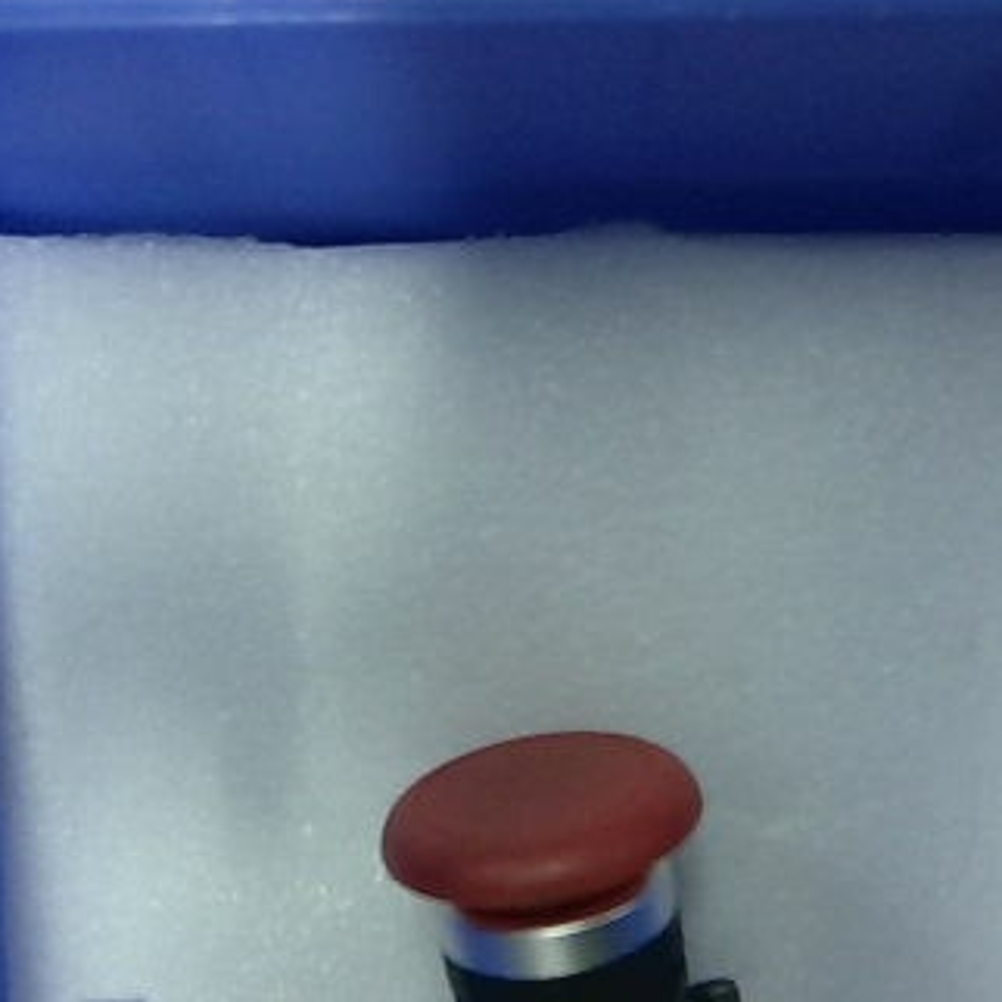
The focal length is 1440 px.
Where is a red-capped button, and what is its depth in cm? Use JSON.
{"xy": [536, 832], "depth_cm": 16.2}
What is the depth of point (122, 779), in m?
0.191
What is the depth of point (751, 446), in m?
0.186
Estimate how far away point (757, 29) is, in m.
0.148
